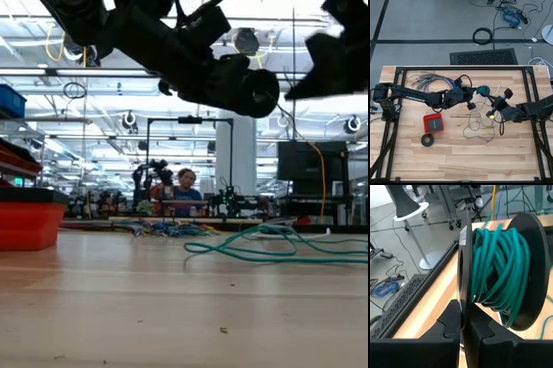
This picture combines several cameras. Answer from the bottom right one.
- measured depth of the spool at (521, 276) (m): 0.10
- depth of pixel (402, 295) (m): 0.75
- pixel (457, 244) z-depth (m): 0.55
- closest between pixel (451, 239) and pixel (379, 234): pixel (451, 239)
